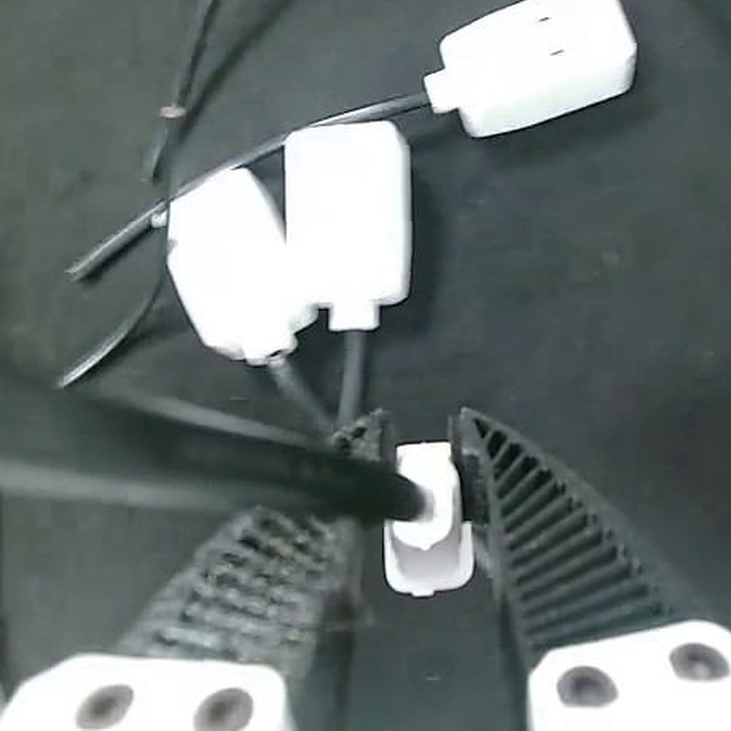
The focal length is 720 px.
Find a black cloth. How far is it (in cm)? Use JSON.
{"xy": [712, 281], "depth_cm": 19.8}
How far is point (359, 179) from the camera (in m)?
0.20
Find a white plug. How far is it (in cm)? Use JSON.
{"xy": [550, 54], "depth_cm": 20.2}
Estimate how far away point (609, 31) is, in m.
0.20
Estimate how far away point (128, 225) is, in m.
0.23
